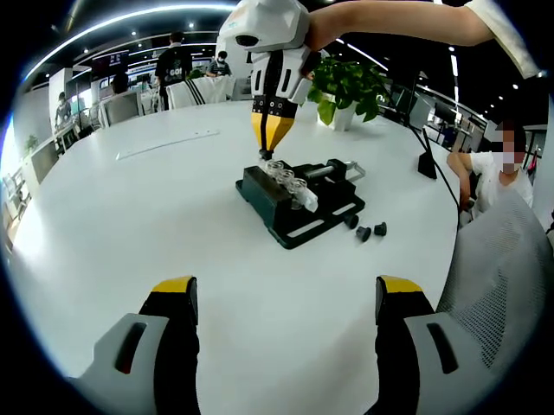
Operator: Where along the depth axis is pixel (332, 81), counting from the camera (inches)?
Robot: 20.8in or so.
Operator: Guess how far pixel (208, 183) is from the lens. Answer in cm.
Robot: That's 27.2cm.
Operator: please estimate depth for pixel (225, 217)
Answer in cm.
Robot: Its depth is about 21.9cm.
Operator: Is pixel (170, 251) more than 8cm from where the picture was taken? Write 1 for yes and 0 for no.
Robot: 1
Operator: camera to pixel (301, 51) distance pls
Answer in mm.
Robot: 150mm, roughly.
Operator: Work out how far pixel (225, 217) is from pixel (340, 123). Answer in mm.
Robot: My estimate is 582mm.
